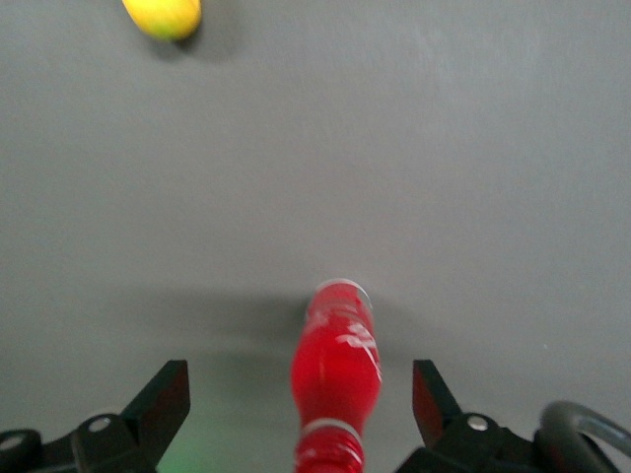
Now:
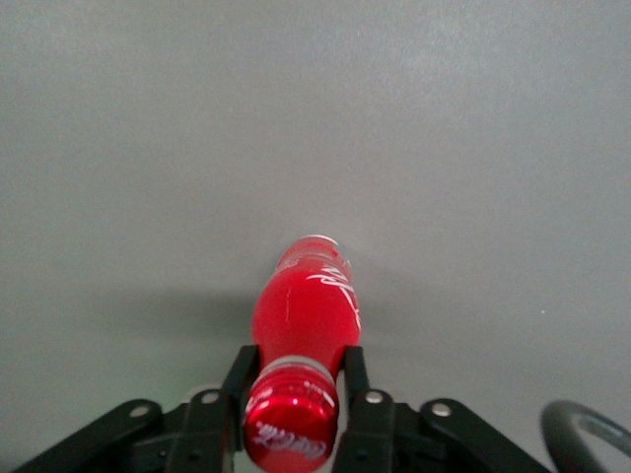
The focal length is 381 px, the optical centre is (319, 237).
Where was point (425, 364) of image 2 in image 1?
hidden
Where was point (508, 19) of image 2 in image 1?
[510, 92]
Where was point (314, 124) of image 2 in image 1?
[339, 183]
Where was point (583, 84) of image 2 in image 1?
[578, 147]
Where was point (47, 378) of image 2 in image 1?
[100, 404]
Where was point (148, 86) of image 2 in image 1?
[193, 151]
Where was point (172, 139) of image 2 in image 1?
[213, 196]
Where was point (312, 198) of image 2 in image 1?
[337, 247]
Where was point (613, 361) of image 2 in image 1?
[611, 389]
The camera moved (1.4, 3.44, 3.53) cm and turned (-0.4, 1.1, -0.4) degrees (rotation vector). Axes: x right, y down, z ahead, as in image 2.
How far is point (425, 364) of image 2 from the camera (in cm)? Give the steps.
Same point in image 1: hidden, so can't triangulate
Depth ≈ 30.5 cm
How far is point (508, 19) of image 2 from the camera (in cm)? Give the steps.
Same point in image 1: (510, 92)
Lens distortion: small
Corrected for the turn = (510, 92) rotated by (0.4, -1.1, 0.4) degrees = (502, 92)
Shift in y = 92 - 19 = 73 px
Pixels from centre = 92 - 237 = -145 px
Depth = (focal length · move down - pixels from centre · move ahead) / shift = (381 · 3.44 - (-145) · 3.53) / 73 = (1310.64 - (-511.85)) / 73 = 1822.49 / 73 = 25.0 cm
